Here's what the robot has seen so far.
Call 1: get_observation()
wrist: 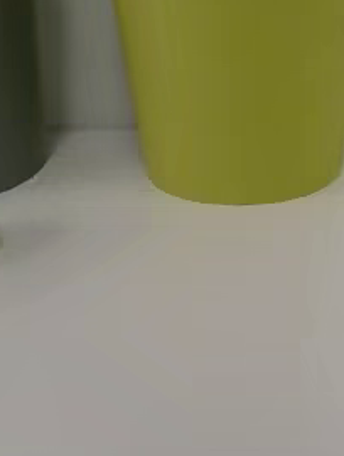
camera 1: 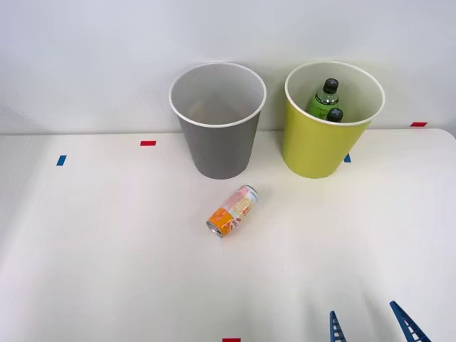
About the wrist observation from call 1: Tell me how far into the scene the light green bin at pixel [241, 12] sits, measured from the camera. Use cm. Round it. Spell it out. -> forty centimetres
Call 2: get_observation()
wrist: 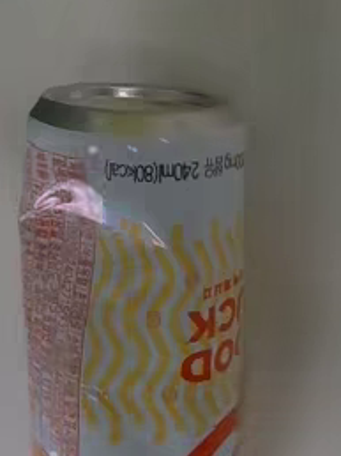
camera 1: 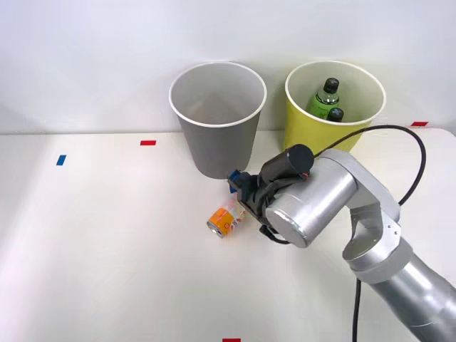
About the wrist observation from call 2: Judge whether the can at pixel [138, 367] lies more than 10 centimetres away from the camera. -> yes
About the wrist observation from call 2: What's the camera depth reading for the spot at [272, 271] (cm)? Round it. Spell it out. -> nineteen centimetres
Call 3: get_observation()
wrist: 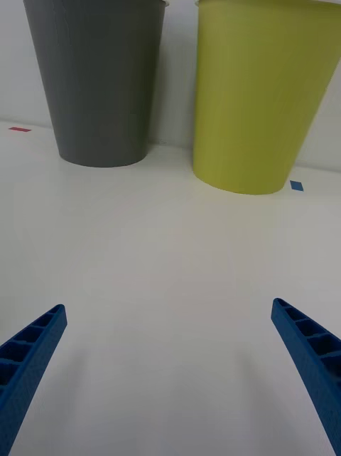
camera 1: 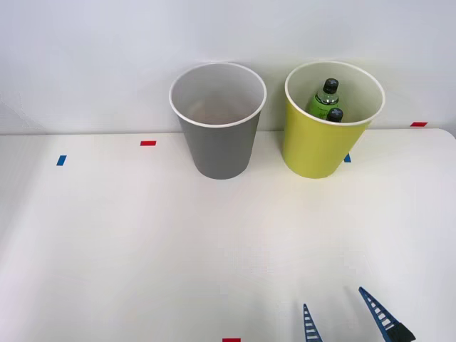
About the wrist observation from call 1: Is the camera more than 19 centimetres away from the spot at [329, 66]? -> yes
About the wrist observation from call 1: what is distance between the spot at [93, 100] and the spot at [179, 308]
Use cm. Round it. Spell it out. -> thirty-two centimetres
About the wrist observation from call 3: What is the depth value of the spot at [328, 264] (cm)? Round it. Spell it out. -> twenty-nine centimetres
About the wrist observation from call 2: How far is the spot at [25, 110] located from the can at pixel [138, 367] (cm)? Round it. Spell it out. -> nine centimetres
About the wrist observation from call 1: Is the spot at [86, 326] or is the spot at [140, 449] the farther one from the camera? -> the spot at [86, 326]
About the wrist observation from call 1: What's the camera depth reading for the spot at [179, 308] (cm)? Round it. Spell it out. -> thirty-six centimetres
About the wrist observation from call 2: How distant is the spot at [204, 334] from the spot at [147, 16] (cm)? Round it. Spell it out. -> nine centimetres
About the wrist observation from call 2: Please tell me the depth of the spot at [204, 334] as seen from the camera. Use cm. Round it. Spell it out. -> sixteen centimetres
